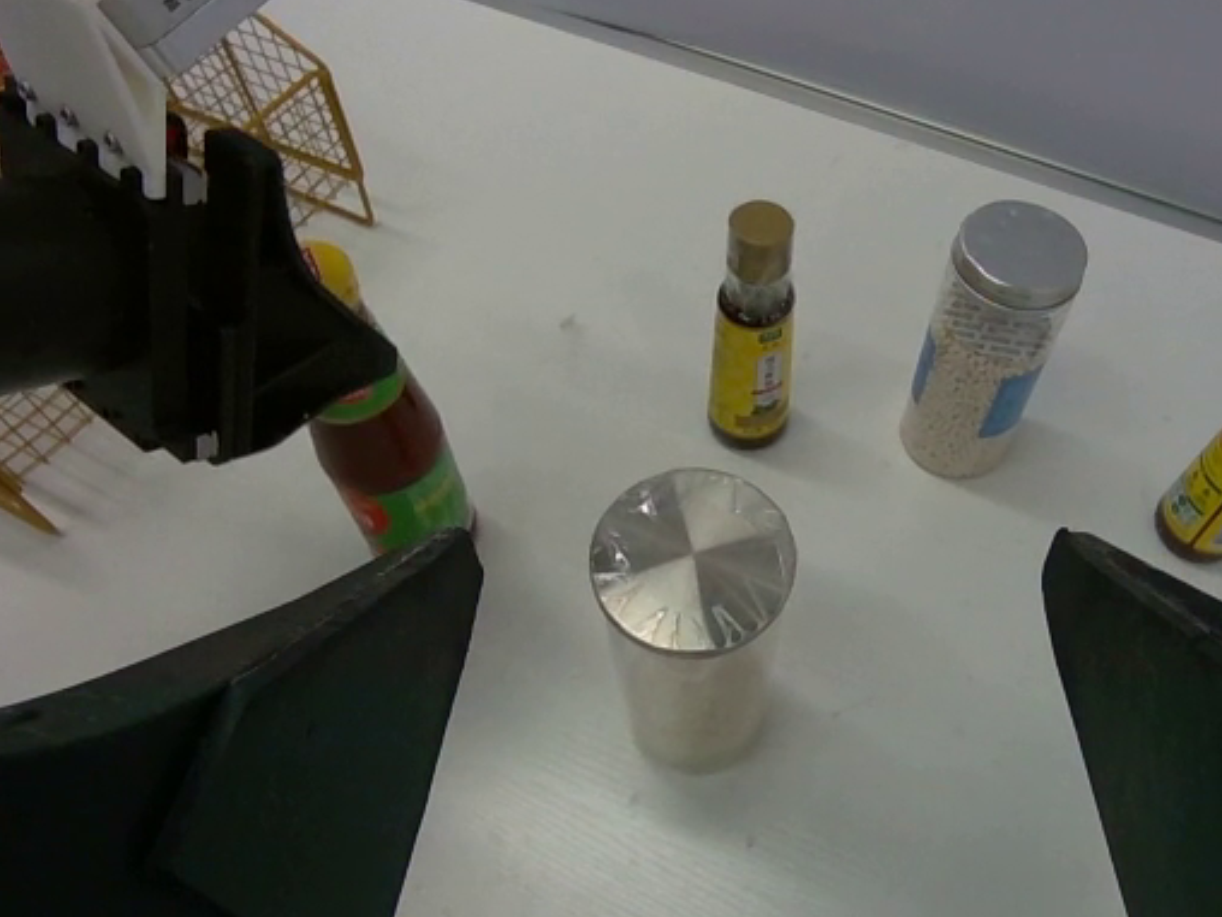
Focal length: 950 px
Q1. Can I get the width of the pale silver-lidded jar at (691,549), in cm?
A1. around 5.9 cm

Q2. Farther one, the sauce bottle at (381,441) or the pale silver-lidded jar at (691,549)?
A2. the sauce bottle

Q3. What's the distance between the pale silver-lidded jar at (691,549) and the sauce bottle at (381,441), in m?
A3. around 0.145 m

